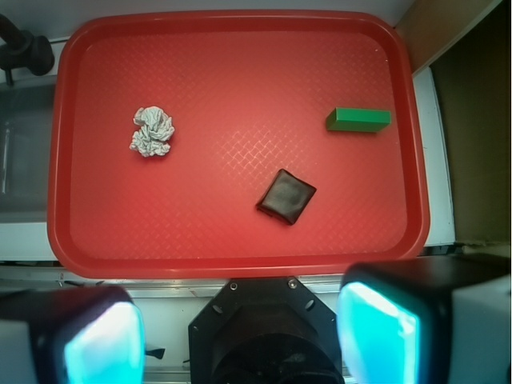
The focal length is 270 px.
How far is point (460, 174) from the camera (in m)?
0.309
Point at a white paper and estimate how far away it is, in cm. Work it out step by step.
Position in the image: (153, 131)
Edges: (149, 156), (156, 107)
Span in pixels = sqrt((156 - 149)^2 + (156 - 107)^2) = 49 px
Physical span: about 5.1 cm
Depth = focal length * physical span / span in pixels = 270 * 5.1 / 49 = 28.1 cm
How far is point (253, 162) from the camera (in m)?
0.294
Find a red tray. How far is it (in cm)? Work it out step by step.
Position in the image: (241, 260)
Edges: (51, 148), (420, 140)
Span in pixels = sqrt((420 - 51)^2 + (148 - 140)^2) = 369 px
Physical span: about 41.5 cm
Depth = focal length * physical span / span in pixels = 270 * 41.5 / 369 = 30.4 cm
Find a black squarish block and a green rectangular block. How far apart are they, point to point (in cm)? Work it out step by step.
Black squarish block: at (286, 196), depth: about 27.4 cm
Green rectangular block: at (358, 120), depth: about 28.5 cm
Gap across the image: about 11.6 cm
Depth gap = 28.5 - 27.4 = 1.1 cm
Distance = sqrt(gap across the image^2 + depth gap^2) = sqrt(11.6^2 + 1.1^2) = 11.7 cm
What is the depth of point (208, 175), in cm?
29.1
